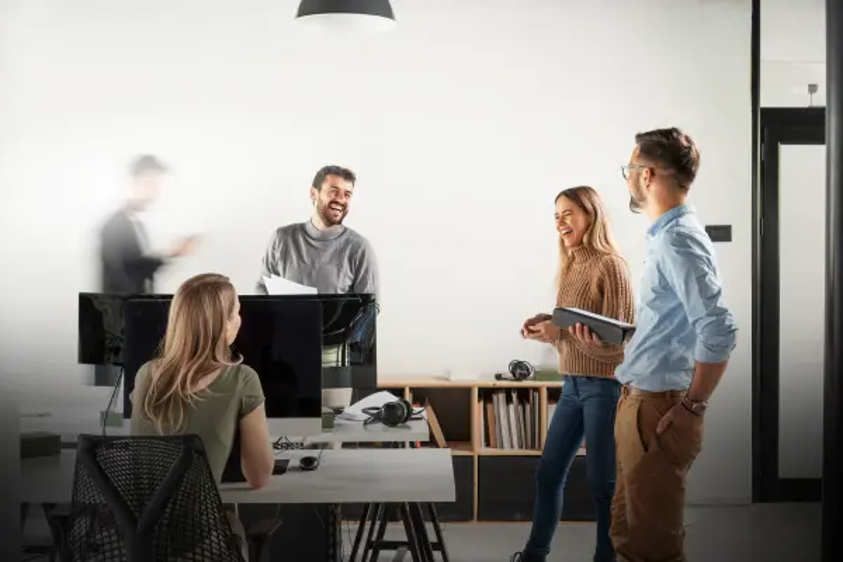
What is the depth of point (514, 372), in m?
5.445
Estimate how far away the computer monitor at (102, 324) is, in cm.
365.4
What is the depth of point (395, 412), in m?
3.973
